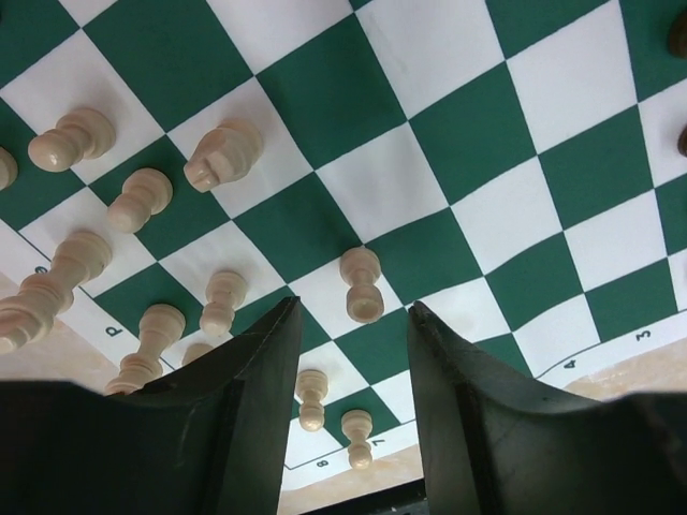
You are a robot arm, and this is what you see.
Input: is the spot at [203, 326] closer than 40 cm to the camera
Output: Yes.
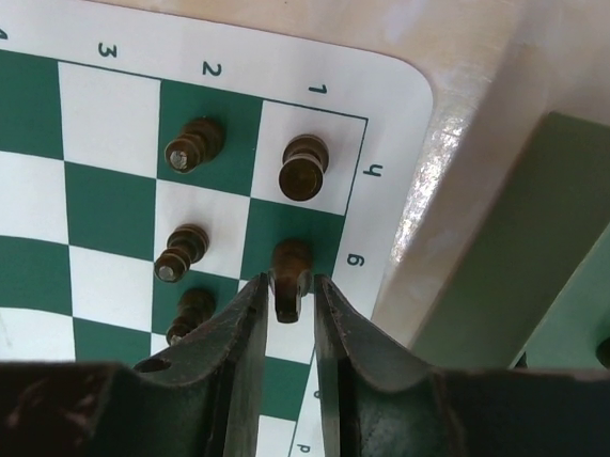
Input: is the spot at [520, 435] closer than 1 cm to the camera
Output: No.
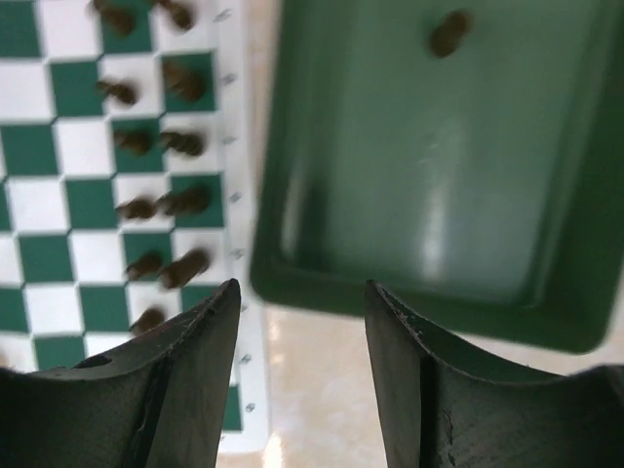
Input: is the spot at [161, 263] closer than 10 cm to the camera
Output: No.
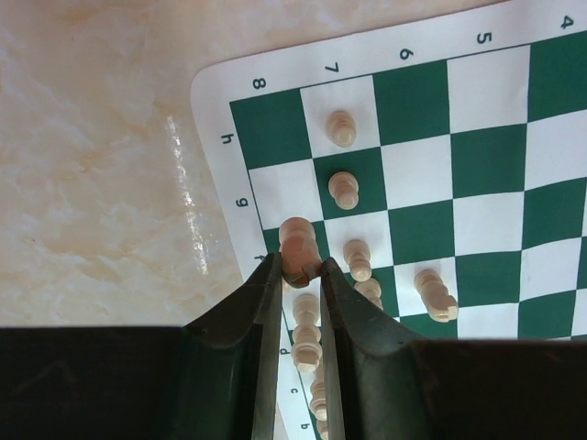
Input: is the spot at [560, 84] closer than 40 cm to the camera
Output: Yes.
